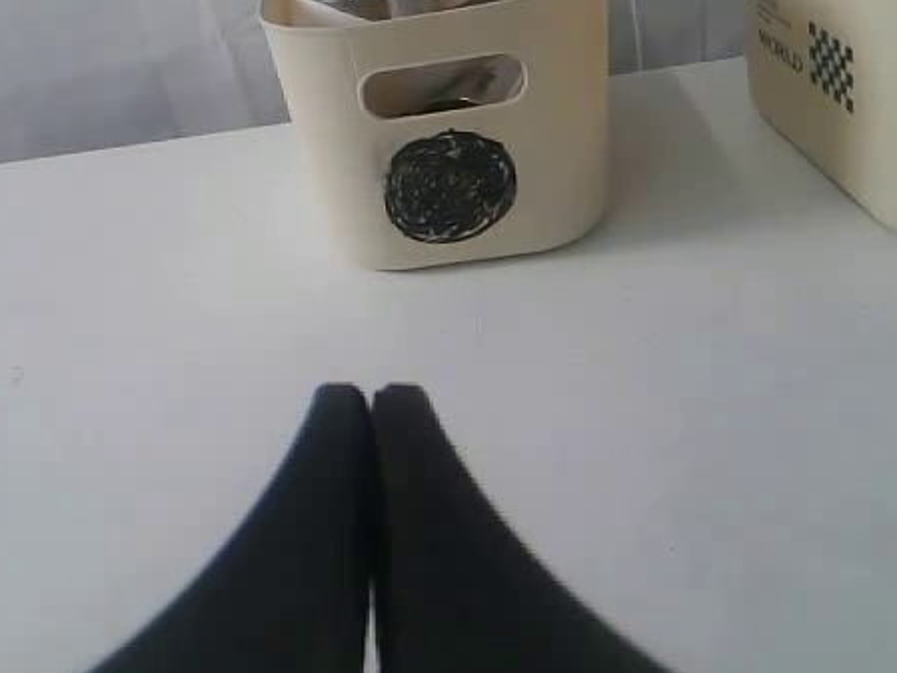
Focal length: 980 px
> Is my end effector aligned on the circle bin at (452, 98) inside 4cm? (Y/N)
N
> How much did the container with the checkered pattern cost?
I can't tell from the photo what it cost.
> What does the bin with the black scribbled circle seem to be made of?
Cream-coloured plastic
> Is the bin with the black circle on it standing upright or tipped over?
It is standing upright.
